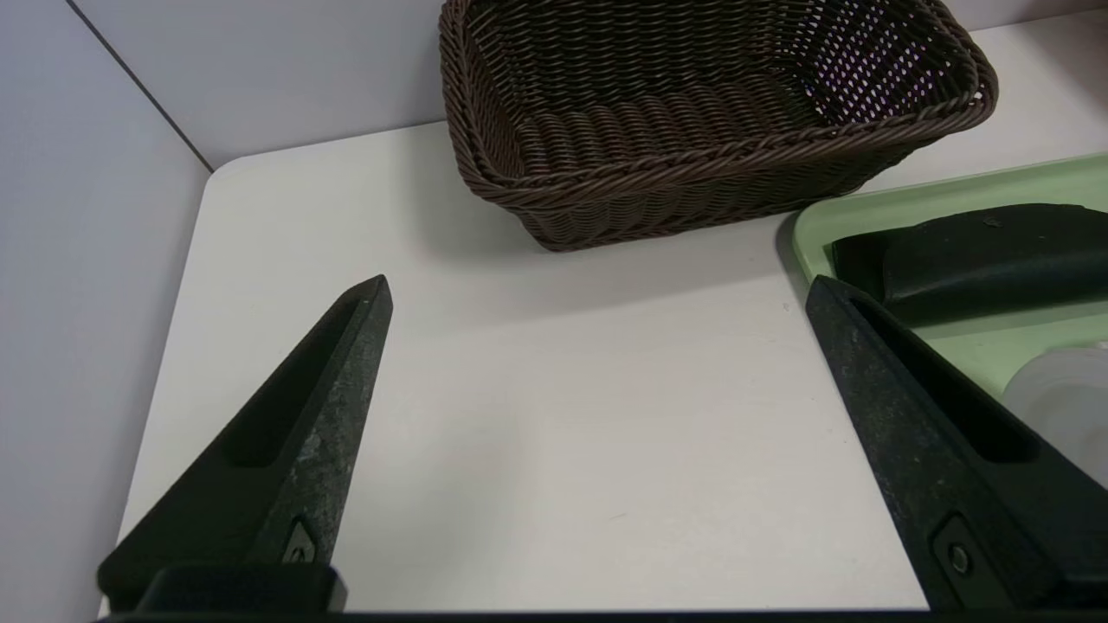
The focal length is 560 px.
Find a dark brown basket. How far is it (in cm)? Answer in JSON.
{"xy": [660, 118], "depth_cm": 43.3}
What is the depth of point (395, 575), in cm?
29.2
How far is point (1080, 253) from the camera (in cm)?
30.6
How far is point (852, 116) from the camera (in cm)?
39.1
